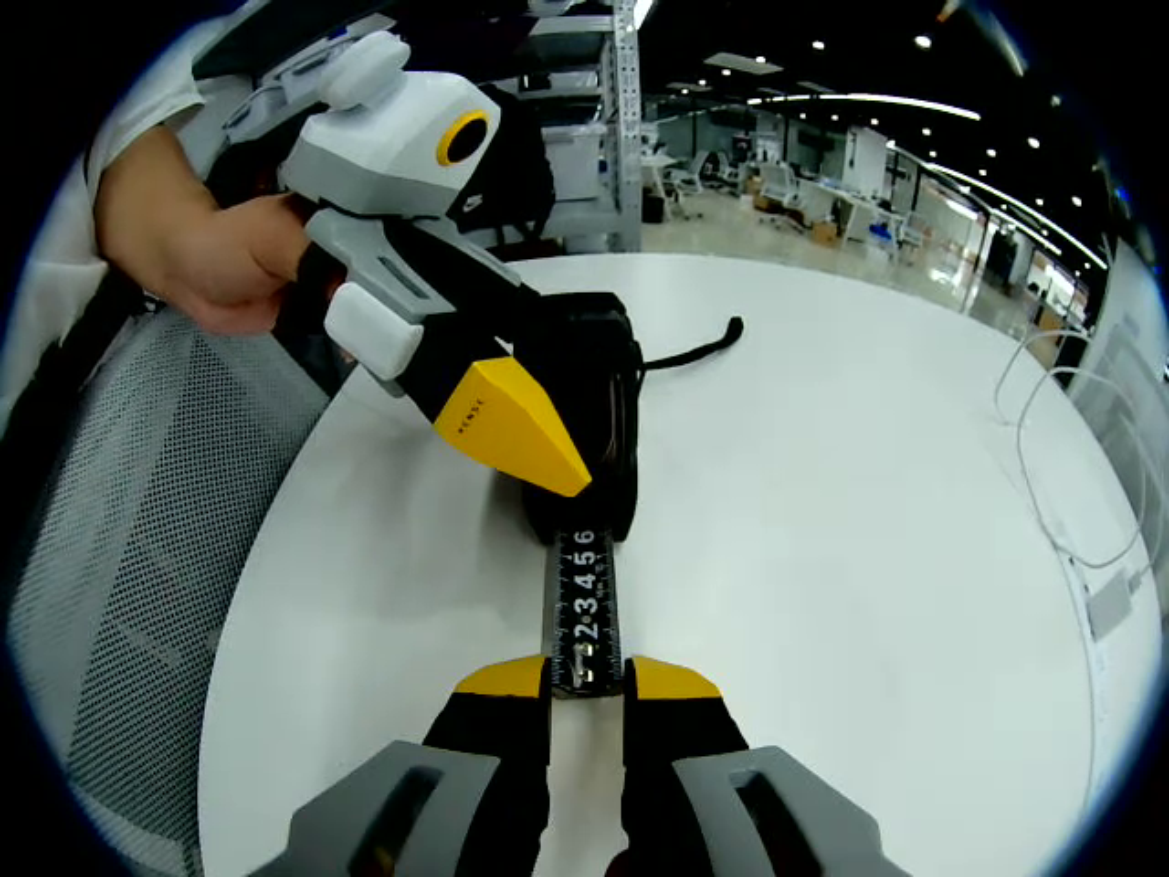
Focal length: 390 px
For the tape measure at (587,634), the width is 2.1 centimetres.
